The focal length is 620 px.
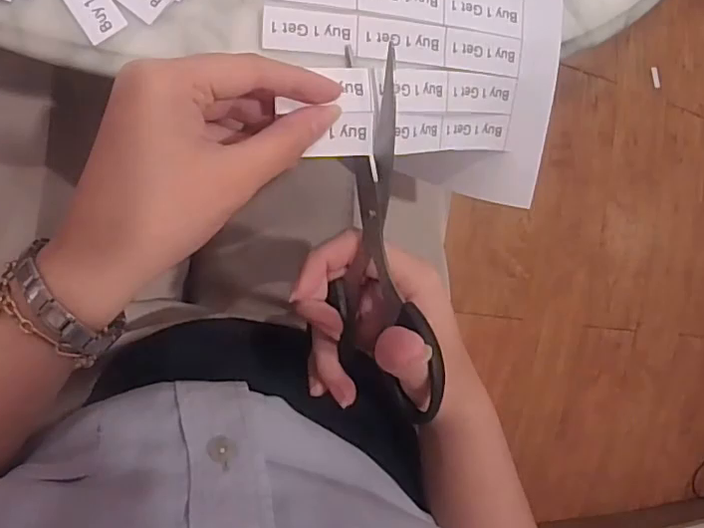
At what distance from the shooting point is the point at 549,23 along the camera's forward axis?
0.263m

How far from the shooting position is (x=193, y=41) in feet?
0.742

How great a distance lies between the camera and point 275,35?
233 millimetres

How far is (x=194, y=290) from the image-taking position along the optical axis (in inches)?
15.85

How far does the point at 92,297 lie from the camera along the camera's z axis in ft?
0.615

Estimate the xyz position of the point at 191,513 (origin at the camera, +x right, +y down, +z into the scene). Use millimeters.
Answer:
(-55, 93, 208)

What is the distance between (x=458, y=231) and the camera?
1028 millimetres

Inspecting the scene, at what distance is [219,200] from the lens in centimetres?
19.7

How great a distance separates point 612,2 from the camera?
0.280 meters

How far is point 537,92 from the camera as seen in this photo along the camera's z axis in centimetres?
27.5
